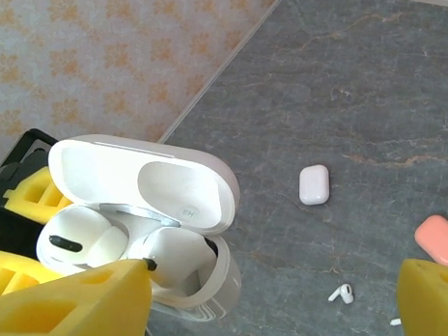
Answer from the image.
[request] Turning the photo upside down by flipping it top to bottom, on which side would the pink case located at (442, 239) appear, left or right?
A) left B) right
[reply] B)
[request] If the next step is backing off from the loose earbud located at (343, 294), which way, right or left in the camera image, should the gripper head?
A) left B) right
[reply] A)
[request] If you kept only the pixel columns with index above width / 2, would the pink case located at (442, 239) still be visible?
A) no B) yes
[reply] B)
